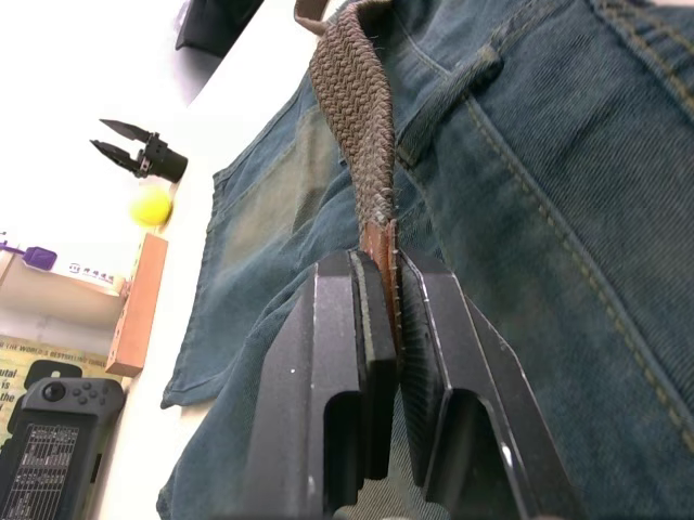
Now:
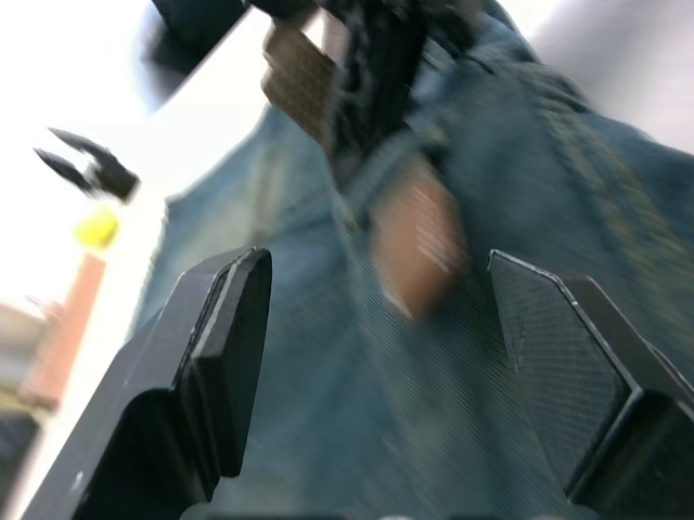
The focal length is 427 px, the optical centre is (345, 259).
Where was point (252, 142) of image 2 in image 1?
[294, 106]
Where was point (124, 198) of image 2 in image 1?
[175, 180]
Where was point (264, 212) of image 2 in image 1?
[316, 171]
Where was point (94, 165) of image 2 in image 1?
[145, 151]
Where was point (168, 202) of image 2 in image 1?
[217, 178]
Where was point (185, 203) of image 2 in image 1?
[235, 176]
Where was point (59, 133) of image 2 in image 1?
[111, 124]
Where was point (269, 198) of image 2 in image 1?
[319, 157]
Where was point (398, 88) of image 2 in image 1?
moved
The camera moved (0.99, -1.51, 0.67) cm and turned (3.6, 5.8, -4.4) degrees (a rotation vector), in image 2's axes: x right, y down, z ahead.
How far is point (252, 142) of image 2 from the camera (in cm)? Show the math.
In image 1: (294, 106)
Lens distortion: small
With the camera's turn undone = (294, 106) rotated by (-3.6, -5.8, 4.4) degrees = (262, 128)
Disparity in y = 128 − 142 = -14 px
Pixels from centre = 128 − 259 = -131 px
Depth = (focal length × move down − pixels from centre × move ahead) / disparity = (427 × (-1.51) − (-131) × 0.67) / (-14) = (-644.77 − (-87.77)) / (-14) = -557 / (-14) = 39.8 cm
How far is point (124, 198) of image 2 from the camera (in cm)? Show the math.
In image 1: (175, 180)
Lens distortion: small
With the camera's turn undone = (175, 180) rotated by (-3.6, -5.8, 4.4) degrees = (131, 190)
Disparity in y = 190 − 198 = -8 px, too small to triangulate
Estimated depth ≈ 68.3 cm
